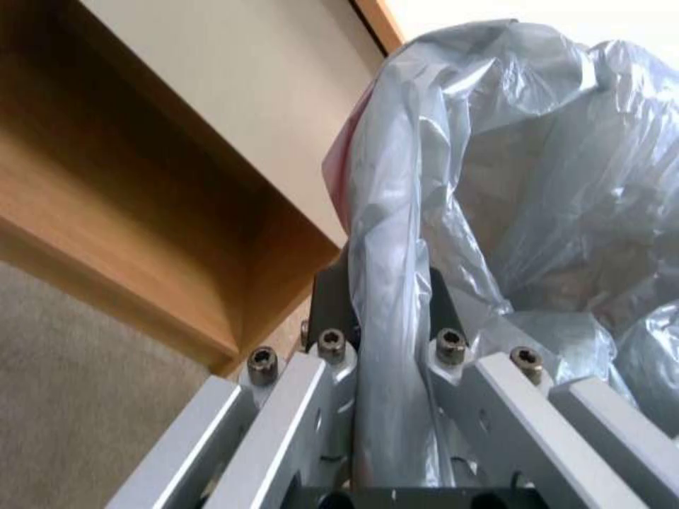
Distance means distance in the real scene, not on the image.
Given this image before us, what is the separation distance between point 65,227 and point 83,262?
0.120 feet

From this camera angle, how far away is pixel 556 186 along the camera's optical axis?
0.530 ft

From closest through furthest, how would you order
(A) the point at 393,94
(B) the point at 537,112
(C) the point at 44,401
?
(A) the point at 393,94, (B) the point at 537,112, (C) the point at 44,401

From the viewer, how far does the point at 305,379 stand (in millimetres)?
82

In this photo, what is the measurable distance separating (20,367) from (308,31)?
393 millimetres

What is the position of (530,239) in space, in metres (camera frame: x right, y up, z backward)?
(0.097, 0.006, -0.175)

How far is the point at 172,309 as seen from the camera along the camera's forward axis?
1.482 feet

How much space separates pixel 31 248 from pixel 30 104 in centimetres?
14.2

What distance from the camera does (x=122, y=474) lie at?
39.1 cm

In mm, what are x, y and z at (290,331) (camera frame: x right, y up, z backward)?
(-101, -119, -713)

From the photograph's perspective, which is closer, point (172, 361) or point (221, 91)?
point (221, 91)

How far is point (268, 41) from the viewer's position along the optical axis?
0.279 m

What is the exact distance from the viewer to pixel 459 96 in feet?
0.423

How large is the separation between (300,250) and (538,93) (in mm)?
384

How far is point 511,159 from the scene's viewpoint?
6.26 inches

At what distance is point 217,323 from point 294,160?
25.0cm

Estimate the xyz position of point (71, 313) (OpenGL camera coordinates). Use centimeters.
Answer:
(-32.7, -5.4, -41.9)

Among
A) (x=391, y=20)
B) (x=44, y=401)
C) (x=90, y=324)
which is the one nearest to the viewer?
(x=391, y=20)

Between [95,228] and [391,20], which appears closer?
[391,20]

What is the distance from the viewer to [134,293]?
0.420 meters

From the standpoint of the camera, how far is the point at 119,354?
44.2 cm

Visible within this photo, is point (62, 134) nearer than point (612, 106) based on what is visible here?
No

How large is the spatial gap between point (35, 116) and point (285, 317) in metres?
0.355
